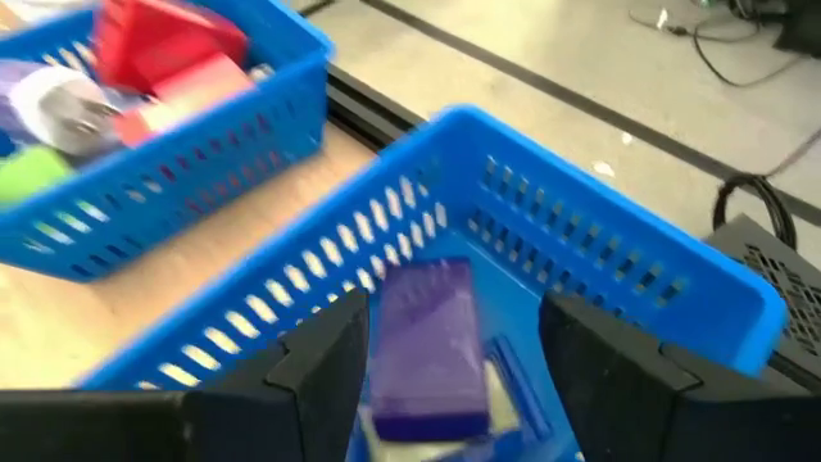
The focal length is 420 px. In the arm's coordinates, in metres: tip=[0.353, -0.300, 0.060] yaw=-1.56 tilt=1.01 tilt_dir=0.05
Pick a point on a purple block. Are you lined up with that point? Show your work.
Purple block: at (427, 347)
Spot straight below the gripper: (450, 339)
Error right in the image: about -0.007 m
Error up in the image: about -0.002 m
Image right, in the arm's axes = (cos(yaw), sin(yaw)) = (cos(-1.56), sin(-1.56)) = (0.011, -1.000)
Image up, in the arm's axes = (-sin(yaw), cos(yaw)) = (1.000, 0.011)
Move = error right * image right + error up * image up = -0.007 * (0.011, -1.000) + (-0.002) * (1.000, 0.011) = (-0.002, 0.007) m
Goal = tip + move = (0.353, -0.300) + (-0.002, 0.007) = (0.351, -0.293) m
Distance to move = sqrt((-0.002)^2 + 0.007^2) = 0.007 m
Lined up (within 0.02 m)? 0.007 < 0.02, so yes
